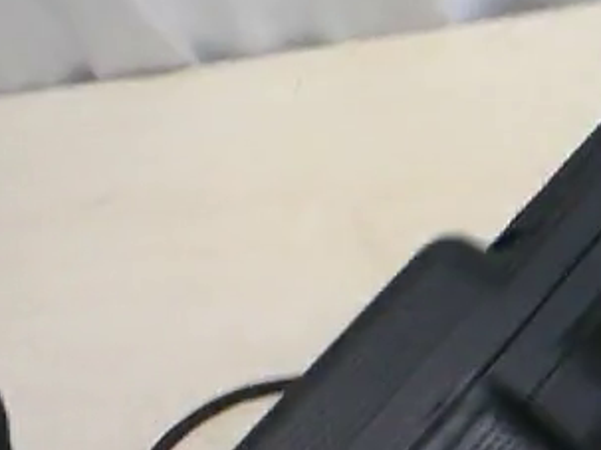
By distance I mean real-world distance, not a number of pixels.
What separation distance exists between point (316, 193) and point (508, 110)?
11.7cm

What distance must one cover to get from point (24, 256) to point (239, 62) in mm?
187

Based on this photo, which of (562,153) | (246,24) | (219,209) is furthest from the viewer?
(246,24)

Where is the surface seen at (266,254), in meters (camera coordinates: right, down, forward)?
(-0.018, 0.016, 0.530)

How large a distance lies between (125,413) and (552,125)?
0.874ft

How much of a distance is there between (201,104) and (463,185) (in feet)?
0.675

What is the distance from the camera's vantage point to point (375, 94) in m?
0.586

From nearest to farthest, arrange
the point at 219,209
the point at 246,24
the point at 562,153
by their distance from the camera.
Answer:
the point at 562,153 < the point at 219,209 < the point at 246,24

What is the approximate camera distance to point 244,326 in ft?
1.648

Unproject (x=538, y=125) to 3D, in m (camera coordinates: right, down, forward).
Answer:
(0.129, -0.054, 0.522)

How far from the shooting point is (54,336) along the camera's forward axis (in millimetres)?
546

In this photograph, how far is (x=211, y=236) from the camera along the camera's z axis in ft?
1.821

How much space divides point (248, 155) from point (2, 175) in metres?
0.179

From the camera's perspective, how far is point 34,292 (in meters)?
0.575

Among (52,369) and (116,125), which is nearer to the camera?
(52,369)

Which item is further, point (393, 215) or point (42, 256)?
point (42, 256)

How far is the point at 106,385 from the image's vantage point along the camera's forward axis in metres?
0.510

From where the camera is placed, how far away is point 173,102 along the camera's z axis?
2.146ft

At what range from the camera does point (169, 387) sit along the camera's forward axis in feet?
1.620

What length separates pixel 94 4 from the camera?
650 millimetres

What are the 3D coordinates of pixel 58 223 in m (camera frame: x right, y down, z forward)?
(-0.146, -0.001, 0.610)

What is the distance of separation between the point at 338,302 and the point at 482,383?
307mm
